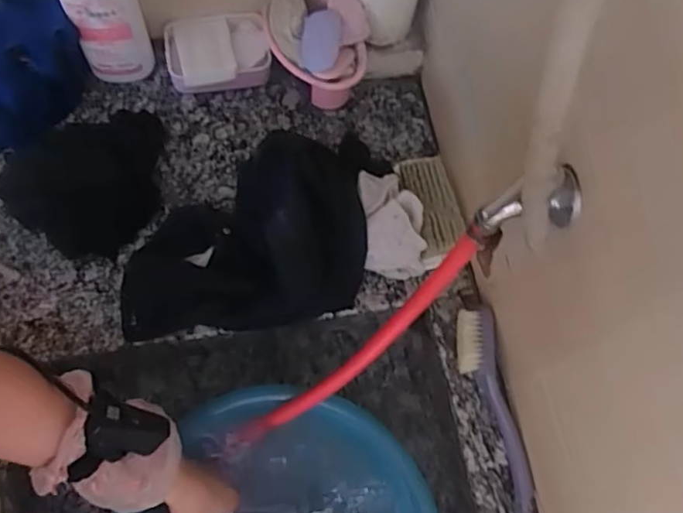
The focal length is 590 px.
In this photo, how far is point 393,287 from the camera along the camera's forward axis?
2.259 feet

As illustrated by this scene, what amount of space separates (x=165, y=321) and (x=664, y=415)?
0.497 metres

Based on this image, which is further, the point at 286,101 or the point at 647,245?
the point at 286,101

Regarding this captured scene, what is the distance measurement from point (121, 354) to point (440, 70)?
55.0 cm

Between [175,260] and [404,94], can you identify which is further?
[404,94]

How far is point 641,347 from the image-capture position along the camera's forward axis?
0.596 meters

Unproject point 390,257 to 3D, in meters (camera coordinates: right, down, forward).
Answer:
(0.052, 0.001, 0.655)

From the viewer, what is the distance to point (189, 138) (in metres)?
0.738

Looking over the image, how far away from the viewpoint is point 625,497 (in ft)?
2.001

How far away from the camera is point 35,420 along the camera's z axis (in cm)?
44.2

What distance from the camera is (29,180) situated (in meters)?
0.618

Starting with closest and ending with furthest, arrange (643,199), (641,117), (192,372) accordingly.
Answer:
(641,117) < (643,199) < (192,372)

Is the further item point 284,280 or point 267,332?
point 267,332

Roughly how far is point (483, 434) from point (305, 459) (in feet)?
0.648

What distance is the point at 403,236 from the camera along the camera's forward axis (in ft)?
2.136

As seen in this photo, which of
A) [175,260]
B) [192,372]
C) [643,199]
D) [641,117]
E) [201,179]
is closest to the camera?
[641,117]

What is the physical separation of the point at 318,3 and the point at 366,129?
15.9 cm

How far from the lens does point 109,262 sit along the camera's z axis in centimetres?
66.8

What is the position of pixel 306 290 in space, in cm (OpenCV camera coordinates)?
(-3.4, 3.3, 56.7)

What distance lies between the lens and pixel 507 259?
2.006 ft

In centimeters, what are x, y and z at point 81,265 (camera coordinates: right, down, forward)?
(-29.7, 1.1, 66.5)

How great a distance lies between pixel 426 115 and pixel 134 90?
0.372 m

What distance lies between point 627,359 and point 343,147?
0.400 meters
